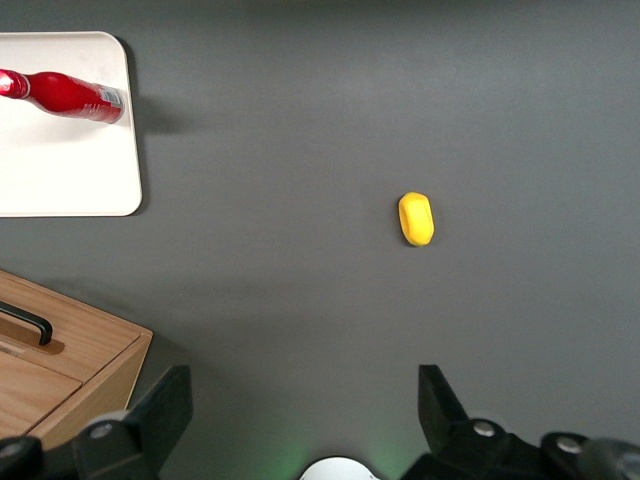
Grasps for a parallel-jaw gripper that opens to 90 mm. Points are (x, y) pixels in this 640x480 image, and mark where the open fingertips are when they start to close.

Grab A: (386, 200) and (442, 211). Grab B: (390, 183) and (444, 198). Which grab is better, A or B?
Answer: A

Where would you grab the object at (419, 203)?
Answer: [[393, 223], [434, 212]]

